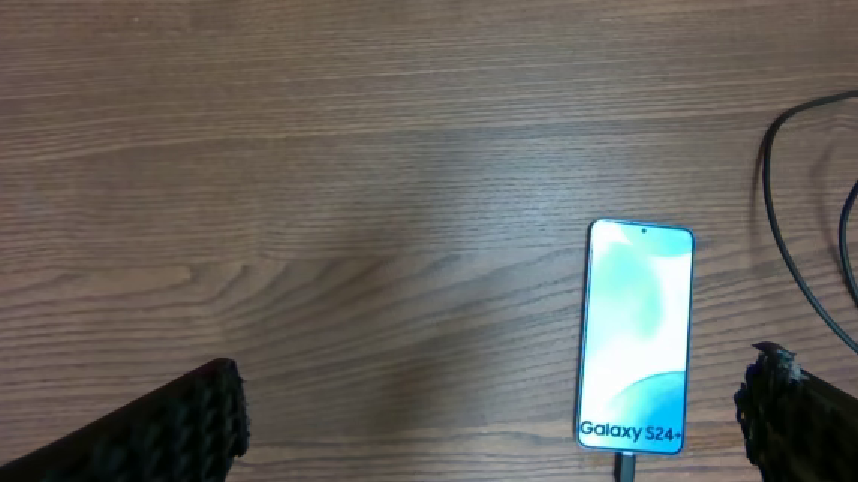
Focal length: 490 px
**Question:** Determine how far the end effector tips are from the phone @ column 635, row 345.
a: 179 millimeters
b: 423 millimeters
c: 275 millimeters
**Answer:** c: 275 millimeters

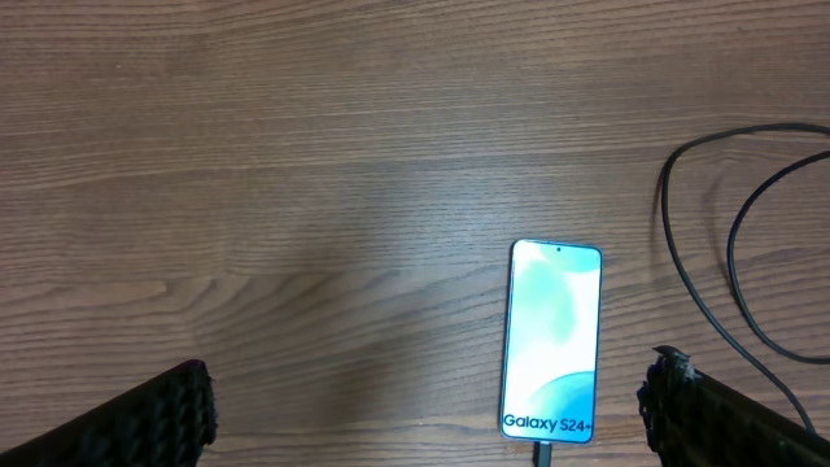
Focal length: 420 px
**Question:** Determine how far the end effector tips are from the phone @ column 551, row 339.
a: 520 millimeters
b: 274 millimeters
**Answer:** b: 274 millimeters

